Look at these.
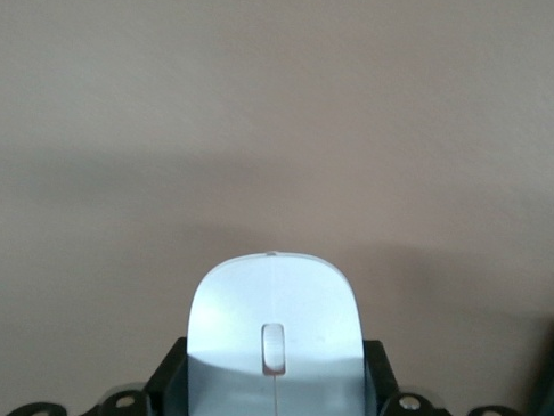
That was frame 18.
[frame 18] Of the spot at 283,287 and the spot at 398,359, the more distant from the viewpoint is the spot at 398,359.
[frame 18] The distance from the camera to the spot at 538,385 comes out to 9 in.
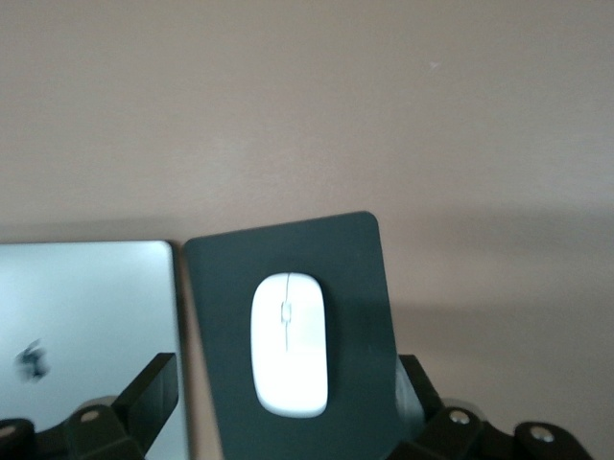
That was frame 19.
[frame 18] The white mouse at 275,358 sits 5 in from the camera.
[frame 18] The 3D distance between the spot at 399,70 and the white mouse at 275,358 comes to 6 in.
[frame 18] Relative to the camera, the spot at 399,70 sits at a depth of 9 in.
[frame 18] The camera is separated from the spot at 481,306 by 9 in.
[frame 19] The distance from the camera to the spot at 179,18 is 12 in.
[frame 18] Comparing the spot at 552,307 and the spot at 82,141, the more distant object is the spot at 82,141.
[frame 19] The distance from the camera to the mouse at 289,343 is 11 in.
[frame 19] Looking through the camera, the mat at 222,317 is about 12 in away.
